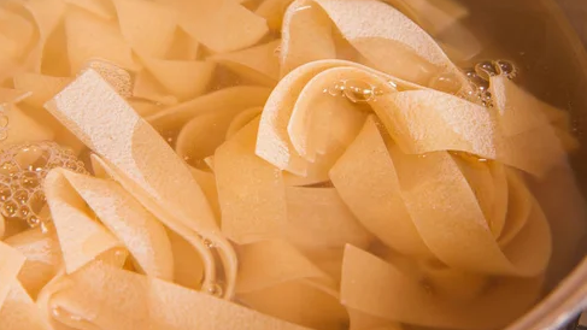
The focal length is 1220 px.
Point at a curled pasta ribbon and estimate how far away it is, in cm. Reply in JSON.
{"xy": [142, 165], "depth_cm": 35.5}
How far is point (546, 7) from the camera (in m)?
0.41
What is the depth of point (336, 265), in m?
0.35
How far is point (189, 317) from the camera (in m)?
0.33
